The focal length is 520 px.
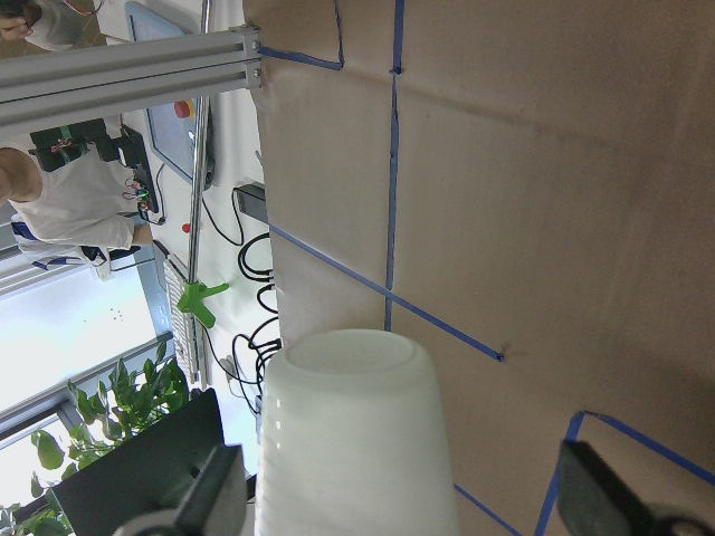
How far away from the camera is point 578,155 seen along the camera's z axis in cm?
38.6

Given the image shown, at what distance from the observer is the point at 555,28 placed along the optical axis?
0.36m

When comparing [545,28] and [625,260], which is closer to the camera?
[545,28]

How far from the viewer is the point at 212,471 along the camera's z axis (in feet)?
0.42

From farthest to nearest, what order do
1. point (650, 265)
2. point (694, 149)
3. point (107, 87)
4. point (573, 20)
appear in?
1. point (107, 87)
2. point (650, 265)
3. point (573, 20)
4. point (694, 149)

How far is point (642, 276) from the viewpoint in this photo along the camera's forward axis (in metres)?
0.39

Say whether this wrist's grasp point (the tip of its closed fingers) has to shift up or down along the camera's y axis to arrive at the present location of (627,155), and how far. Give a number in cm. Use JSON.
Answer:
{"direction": "up", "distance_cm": 13.6}

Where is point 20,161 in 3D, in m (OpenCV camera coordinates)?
(-0.892, -0.281, 1.361)

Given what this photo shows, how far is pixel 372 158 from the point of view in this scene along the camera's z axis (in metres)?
0.55

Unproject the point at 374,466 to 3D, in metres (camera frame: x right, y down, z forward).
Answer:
(0.004, 0.058, 0.151)

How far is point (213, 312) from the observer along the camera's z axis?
49.26 inches

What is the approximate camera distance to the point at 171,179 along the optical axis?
3.673ft

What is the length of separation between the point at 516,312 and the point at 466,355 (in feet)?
0.31

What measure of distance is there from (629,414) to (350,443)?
38.0cm

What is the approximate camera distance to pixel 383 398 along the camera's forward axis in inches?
5.97

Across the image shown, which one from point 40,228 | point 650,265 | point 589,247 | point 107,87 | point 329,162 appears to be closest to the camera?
point 650,265

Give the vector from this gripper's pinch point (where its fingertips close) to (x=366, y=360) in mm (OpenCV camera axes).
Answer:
(-10, -28, 4)

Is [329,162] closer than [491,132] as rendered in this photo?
No

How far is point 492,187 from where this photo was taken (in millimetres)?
452

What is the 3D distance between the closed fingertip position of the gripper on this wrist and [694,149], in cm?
29.6

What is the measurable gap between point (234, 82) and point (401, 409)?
529mm

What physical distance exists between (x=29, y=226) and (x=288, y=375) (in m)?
1.58

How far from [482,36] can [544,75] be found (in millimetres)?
61

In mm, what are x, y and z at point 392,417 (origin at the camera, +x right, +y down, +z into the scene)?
(10, 44, 152)

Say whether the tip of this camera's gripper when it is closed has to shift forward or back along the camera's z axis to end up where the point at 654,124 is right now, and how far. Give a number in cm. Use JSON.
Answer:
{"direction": "forward", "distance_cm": 18.2}

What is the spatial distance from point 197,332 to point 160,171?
42.7 cm

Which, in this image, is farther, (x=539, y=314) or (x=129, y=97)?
(x=129, y=97)
